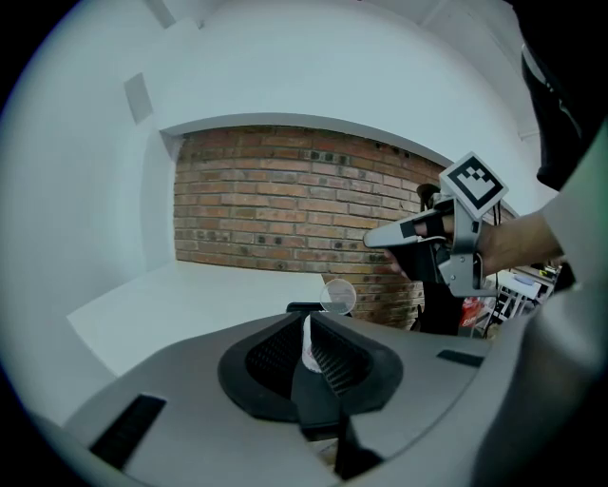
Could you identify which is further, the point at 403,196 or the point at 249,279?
the point at 403,196

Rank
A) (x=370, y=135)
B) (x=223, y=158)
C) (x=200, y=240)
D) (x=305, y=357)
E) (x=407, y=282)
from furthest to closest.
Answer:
(x=407, y=282), (x=200, y=240), (x=223, y=158), (x=370, y=135), (x=305, y=357)

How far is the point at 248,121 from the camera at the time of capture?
0.471 meters

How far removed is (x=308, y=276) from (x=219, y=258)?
17.54 inches

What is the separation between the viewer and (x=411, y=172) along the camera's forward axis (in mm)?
636

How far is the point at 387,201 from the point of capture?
65.7cm

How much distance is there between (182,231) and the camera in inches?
24.10

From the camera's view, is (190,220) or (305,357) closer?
(305,357)

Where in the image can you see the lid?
(337,295)

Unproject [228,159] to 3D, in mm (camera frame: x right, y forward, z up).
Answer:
(-363, 572, 393)

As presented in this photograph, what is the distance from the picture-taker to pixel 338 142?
0.591 metres

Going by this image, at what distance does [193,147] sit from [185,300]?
0.717m

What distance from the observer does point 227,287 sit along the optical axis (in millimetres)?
477

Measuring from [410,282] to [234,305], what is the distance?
936 millimetres

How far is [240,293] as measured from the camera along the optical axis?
455mm

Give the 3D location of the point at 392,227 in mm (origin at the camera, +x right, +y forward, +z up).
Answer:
(107, 161, 19)

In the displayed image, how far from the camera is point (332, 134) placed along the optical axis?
582mm

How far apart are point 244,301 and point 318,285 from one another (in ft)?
0.959
